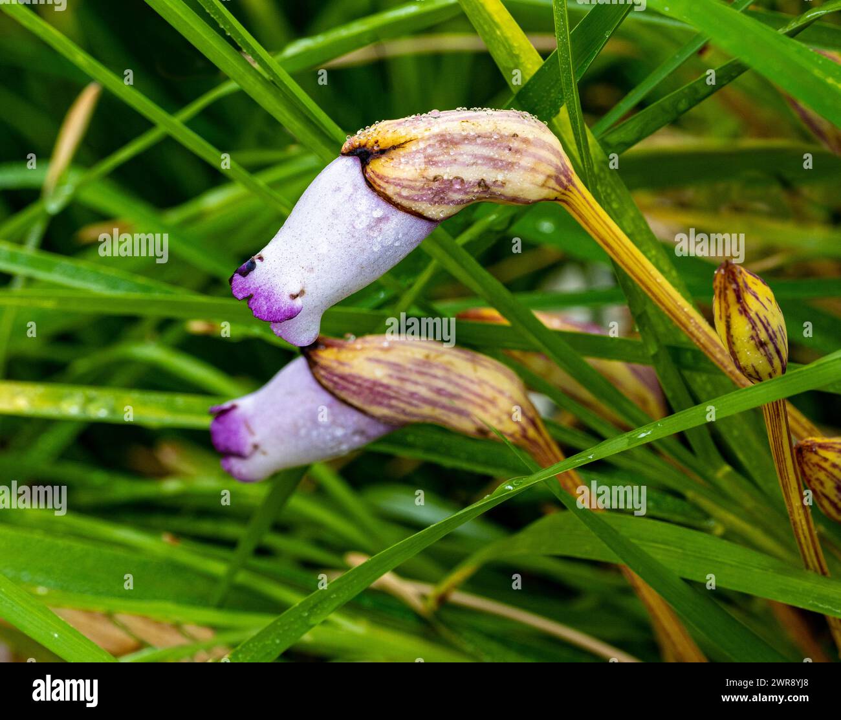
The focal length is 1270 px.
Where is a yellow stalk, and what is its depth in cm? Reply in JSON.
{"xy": [659, 289], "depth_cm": 14.6}
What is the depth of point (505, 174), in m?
0.138
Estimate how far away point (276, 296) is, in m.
0.133
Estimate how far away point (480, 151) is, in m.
0.136
